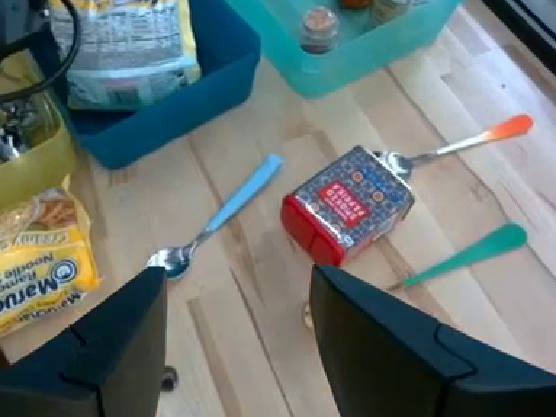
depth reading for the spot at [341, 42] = 507 mm
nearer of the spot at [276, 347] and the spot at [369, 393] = the spot at [369, 393]
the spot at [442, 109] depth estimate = 473 mm
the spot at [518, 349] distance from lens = 373 mm
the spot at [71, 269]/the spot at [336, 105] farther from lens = the spot at [336, 105]
